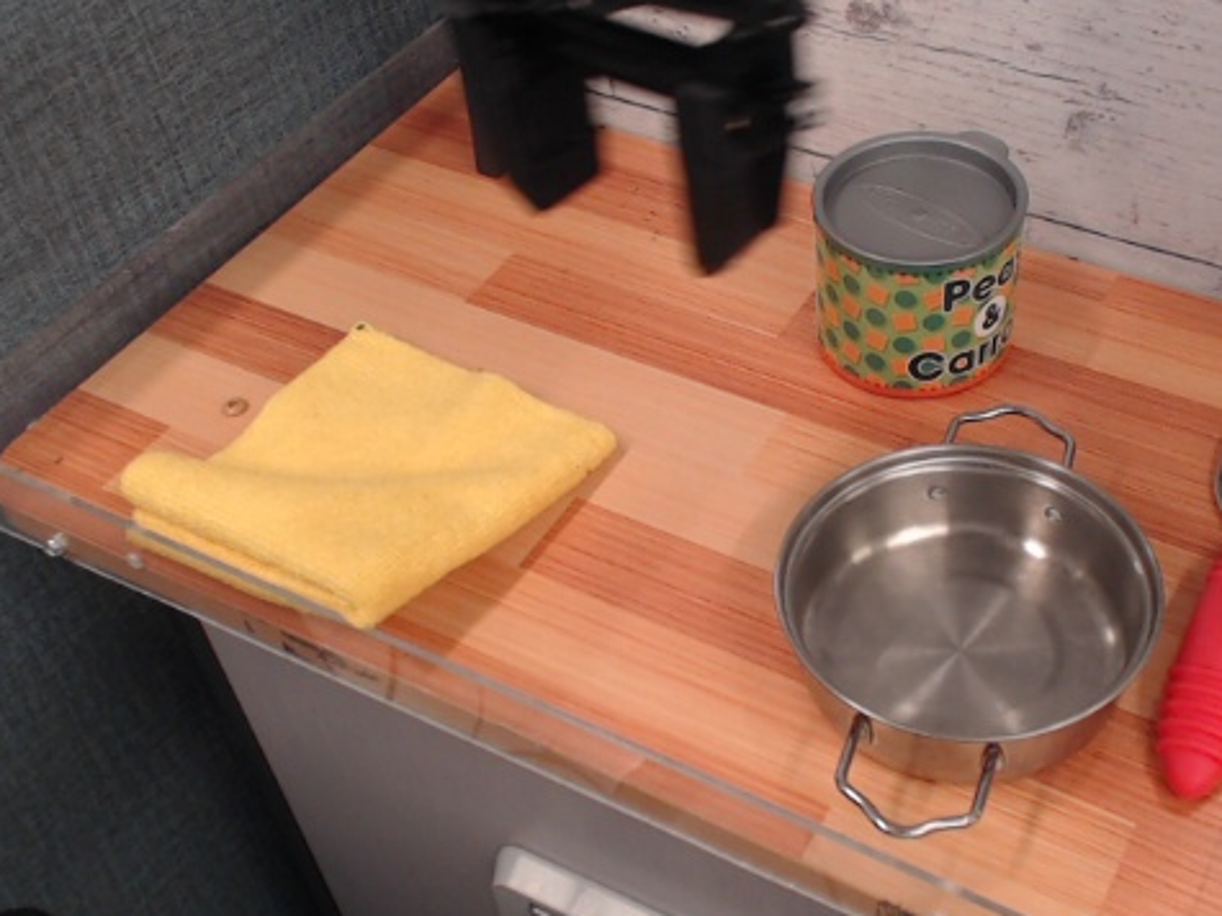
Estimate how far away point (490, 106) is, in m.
0.36
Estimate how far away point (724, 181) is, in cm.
33.4
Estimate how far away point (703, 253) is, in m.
0.35
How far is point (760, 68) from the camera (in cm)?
32.6
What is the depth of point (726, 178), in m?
0.33
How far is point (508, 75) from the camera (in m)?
0.36
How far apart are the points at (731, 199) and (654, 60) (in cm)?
3.4
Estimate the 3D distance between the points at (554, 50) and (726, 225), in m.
0.06
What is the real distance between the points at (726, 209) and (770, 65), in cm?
3.5
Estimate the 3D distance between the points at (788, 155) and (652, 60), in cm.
3.7
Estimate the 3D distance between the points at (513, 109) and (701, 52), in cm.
5.7
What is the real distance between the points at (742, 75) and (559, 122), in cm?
7.9
